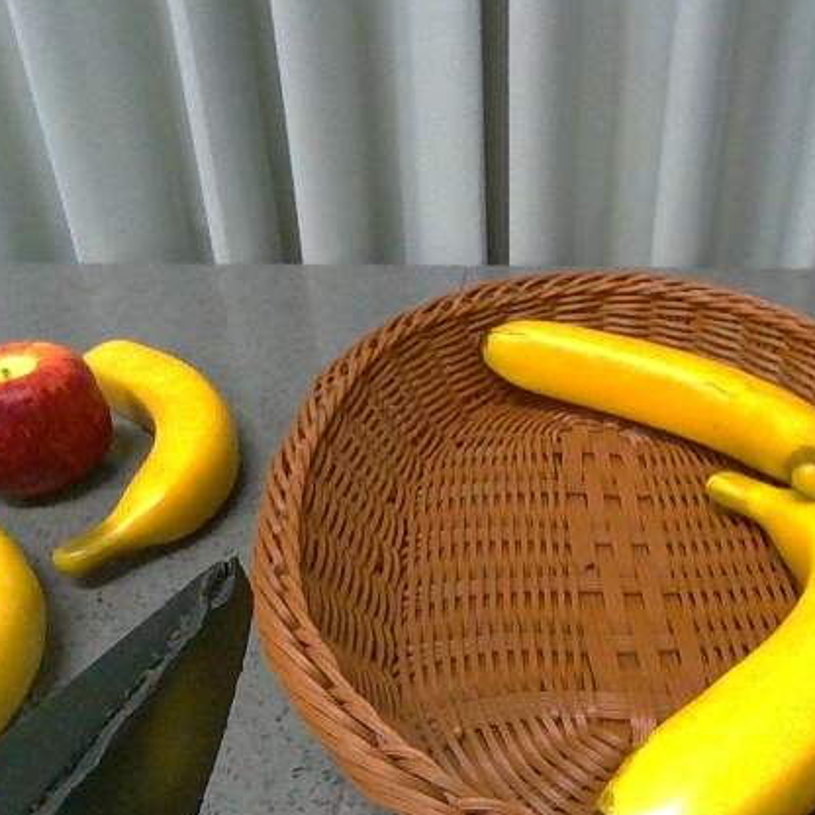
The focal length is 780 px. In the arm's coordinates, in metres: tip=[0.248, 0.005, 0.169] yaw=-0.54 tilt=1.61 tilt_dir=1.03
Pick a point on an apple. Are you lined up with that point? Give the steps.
Apple: pixel (22, 408)
Going straight down, the gripper lands: below the image
Offset right in the image ≈ -0.215 m
Offset up in the image ≈ 0.223 m
Image right, in the arm's axes = (cos(yaw), sin(yaw)) = (cos(-0.54), sin(-0.54)) = (0.858, -0.514)
Image up, in the arm's axes = (-sin(yaw), cos(yaw)) = (0.514, 0.858)
Move = offset right × image right + offset up × image up = -0.215 × (0.858, -0.514) + 0.223 × (0.514, 0.858) = (-0.070, 0.302) m
Target = tip + move = (0.248, 0.005) + (-0.070, 0.302) = (0.178, 0.307) m
Length of the move = √((-0.070)² + 0.302²) = 0.310 m
Lined up (within 0.02 m)? 0.310 ≥ 0.02, so no
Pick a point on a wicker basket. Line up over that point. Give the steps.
Wicker basket: pixel (502, 576)
Going straight down, the gripper lands: below the image
Offset right in the image ≈ -0.004 m
Offset up in the image ≈ 0.166 m
Image right, in the arm's axes = (cos(yaw), sin(yaw)) = (cos(-0.54), sin(-0.54)) = (0.858, -0.514)
Image up, in the arm's axes = (-sin(yaw), cos(yaw)) = (0.514, 0.858)
Move = offset right × image right + offset up × image up = -0.004 × (0.858, -0.514) + 0.166 × (0.514, 0.858) = (0.082, 0.144) m
Target = tip + move = (0.248, 0.005) + (0.082, 0.144) = (0.330, 0.149) m
Length of the move = √(0.082² + 0.144²) = 0.166 m
Already lined up (within 0.02 m)? 0.166 ≥ 0.02, so no
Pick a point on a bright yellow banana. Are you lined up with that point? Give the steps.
Bright yellow banana: pixel (189, 473)
Going straight down, the gripper lands: below the image
Offset right in the image ≈ -0.141 m
Offset up in the image ≈ 0.210 m
Image right, in the arm's axes = (cos(yaw), sin(yaw)) = (cos(-0.54), sin(-0.54)) = (0.858, -0.514)
Image up, in the arm's axes = (-sin(yaw), cos(yaw)) = (0.514, 0.858)
Move = offset right × image right + offset up × image up = -0.141 × (0.858, -0.514) + 0.210 × (0.514, 0.858) = (-0.013, 0.253) m
Target = tip + move = (0.248, 0.005) + (-0.013, 0.253) = (0.235, 0.258) m
Length of the move = √((-0.013)² + 0.253²) = 0.253 m
Lined up (within 0.02 m)? 0.253 ≥ 0.02, so no
